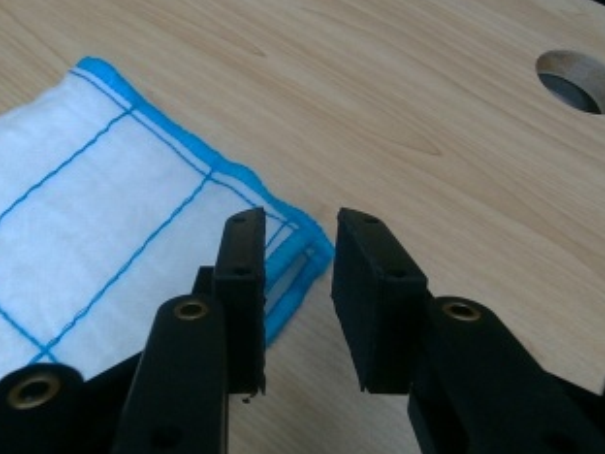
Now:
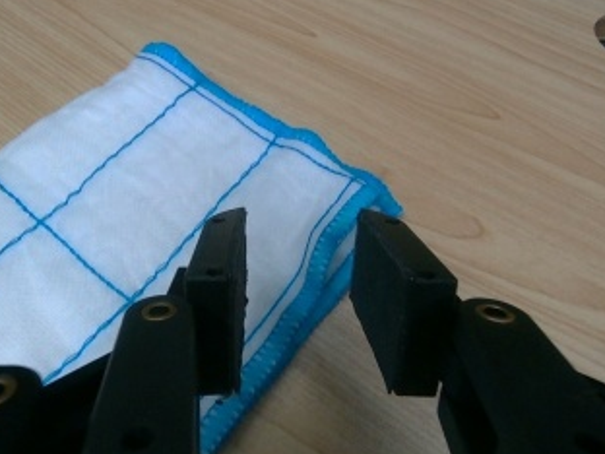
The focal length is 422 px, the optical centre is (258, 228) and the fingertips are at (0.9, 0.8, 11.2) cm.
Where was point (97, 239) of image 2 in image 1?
[13, 281]
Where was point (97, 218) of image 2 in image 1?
[14, 256]
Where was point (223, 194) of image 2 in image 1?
[152, 234]
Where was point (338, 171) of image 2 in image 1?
[271, 213]
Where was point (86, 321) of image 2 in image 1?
out of view
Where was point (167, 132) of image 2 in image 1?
[97, 161]
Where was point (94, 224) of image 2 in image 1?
[10, 263]
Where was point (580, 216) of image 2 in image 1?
[507, 260]
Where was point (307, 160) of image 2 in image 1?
[240, 199]
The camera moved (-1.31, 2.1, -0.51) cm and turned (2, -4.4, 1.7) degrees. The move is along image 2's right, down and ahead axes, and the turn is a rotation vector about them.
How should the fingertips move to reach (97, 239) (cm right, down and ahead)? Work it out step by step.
Match in image 1: (13, 281)
Lens distortion: small
Corrected for the turn = (13, 281) rotated by (-2, 4.4, -1.7) degrees = (55, 300)
Disparity in y = 300 - 239 = 61 px
Pixels from centre = 300 - 228 = 72 px
Depth = (focal length * move down - pixels from centre * move ahead) / disparity = (422 * 2.1 - 72 * (-0.51)) / 61 = (886.2 - (-36.72)) / 61 = 922.92 / 61 = 15.1 cm
Right of the camera = (x - centre x) * depth / focal length = (97 - 258) * 15.1 / 422 = -5.8 cm
Down from the camera = (y - centre y) * depth / focal length = (239 - 228) * 15.1 / 422 = 0.4 cm
Offset = (right, down, depth) - fingertips = (-5.8, 0.4, 15.1) - (0.9, 0.8, 11.2) = (-6.7, -0.4, 3.9) cm
Would the fingertips close on that exact spot? no
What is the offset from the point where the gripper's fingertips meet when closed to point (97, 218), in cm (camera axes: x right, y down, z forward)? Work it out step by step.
Match in image 1: (14, 256)
Lens distortion: small
Corrected for the turn = (14, 256) rotated by (-2, 4.4, -1.7) degrees = (56, 276)
Disparity in y = 276 - 218 = 58 px
Pixels from centre = 276 - 228 = 48 px
Depth = (focal length * move down - pixels from centre * move ahead) / disparity = (422 * 2.1 - 48 * (-0.51)) / 58 = (886.2 - (-24.48)) / 58 = 910.68 / 58 = 15.7 cm
Right of the camera = (x - centre x) * depth / focal length = (97 - 258) * 15.7 / 422 = -6.0 cm
Down from the camera = (y - centre y) * depth / focal length = (218 - 228) * 15.7 / 422 = -0.4 cm
Offset = (right, down, depth) - fingertips = (-6.0, -0.4, 15.7) - (0.9, 0.8, 11.2) = (-6.9, -1.2, 4.5) cm
Would the fingertips close on that exact spot? no
